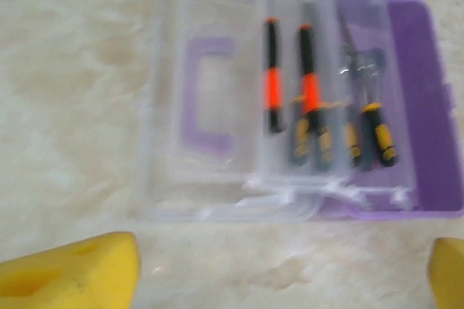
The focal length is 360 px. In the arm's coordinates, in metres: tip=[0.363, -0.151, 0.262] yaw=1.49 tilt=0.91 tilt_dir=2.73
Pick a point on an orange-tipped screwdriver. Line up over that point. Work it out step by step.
Orange-tipped screwdriver: at (272, 85)
Where the gripper would land: (172, 262)
Error right in the image ≈ 0.043 m
Error up in the image ≈ 0.122 m
Image right, in the arm's axes = (cos(yaw), sin(yaw)) = (cos(1.49), sin(1.49)) = (0.081, 0.997)
Image up, in the arm's axes = (-sin(yaw), cos(yaw)) = (-0.997, 0.081)
Move = error right * image right + error up * image up = 0.043 * (0.081, 0.997) + 0.122 * (-0.997, 0.081) = (-0.118, 0.053) m
Goal = tip + move = (0.363, -0.151) + (-0.118, 0.053) = (0.245, -0.098) m
Distance to move = sqrt((-0.118)^2 + 0.053^2) = 0.129 m
Lined up already (within 0.02 m)? 0.129 >= 0.02, so no
